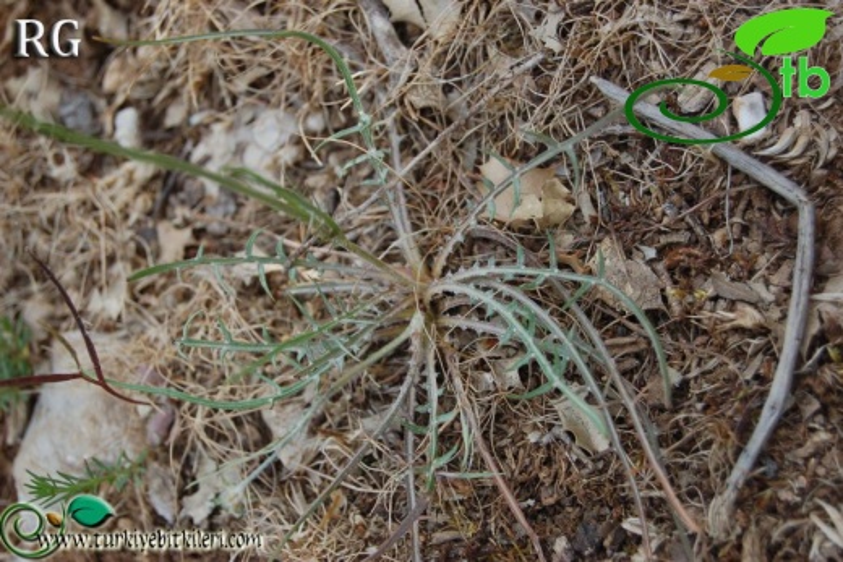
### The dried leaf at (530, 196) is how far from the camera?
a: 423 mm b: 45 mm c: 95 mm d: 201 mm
a: 423 mm

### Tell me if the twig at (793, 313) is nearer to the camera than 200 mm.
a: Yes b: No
b: No

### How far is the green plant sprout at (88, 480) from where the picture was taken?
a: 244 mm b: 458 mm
b: 458 mm

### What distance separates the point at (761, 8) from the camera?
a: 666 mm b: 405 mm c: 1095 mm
b: 405 mm

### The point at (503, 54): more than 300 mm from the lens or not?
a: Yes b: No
a: Yes

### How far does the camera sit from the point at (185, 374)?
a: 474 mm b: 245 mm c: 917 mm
a: 474 mm

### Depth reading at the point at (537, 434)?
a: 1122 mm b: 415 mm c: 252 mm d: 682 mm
b: 415 mm

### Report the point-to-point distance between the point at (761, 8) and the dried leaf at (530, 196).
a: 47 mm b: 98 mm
b: 98 mm

